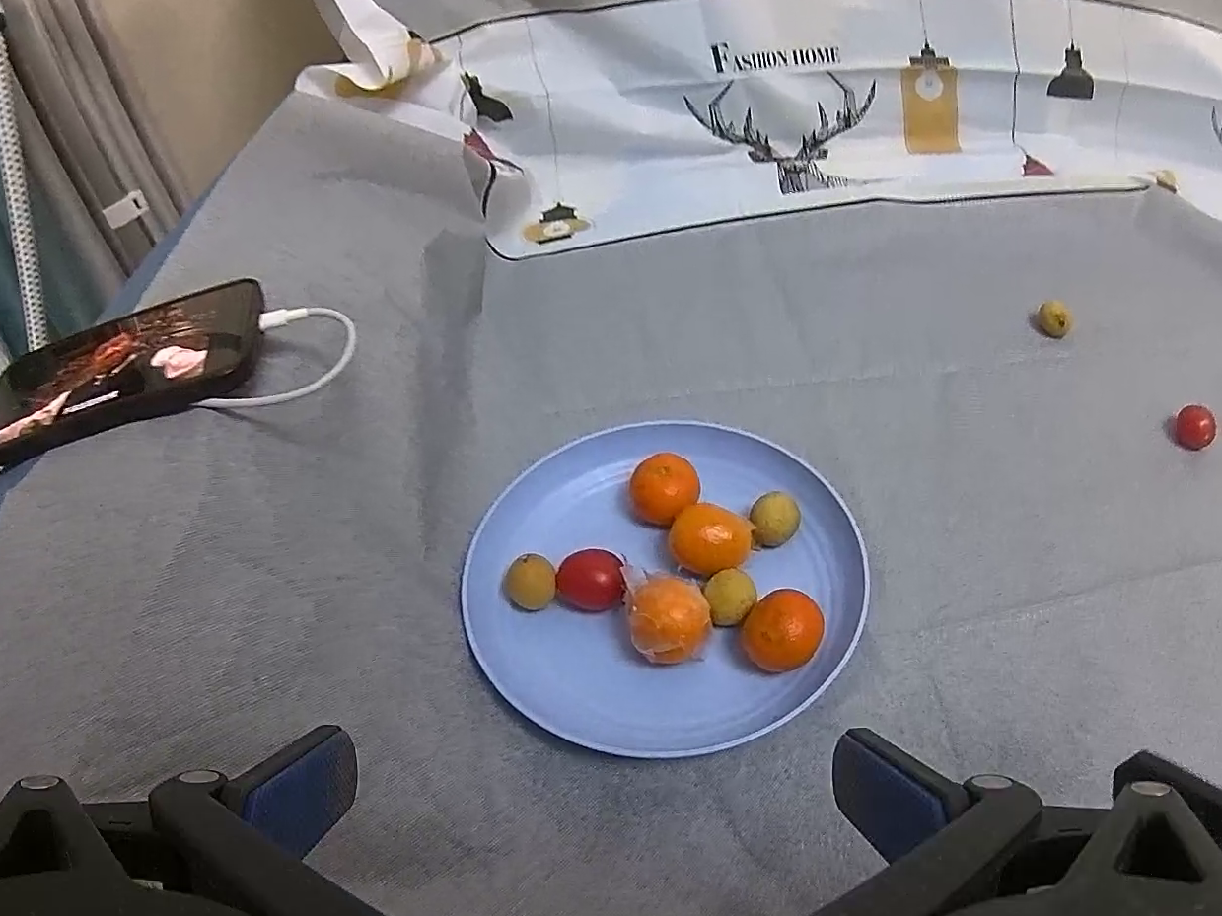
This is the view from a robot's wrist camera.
1. If the phone tows the loose yellow-green fruit near column 1055, row 319 behind it, which way is the pair heading in the image, left or right?
left
2. To back away from the printed white cloth near column 917, row 96, should the gripper move toward the left or right side of the image?
left
3. Was the camera aimed too far right to have the phone centred?
yes
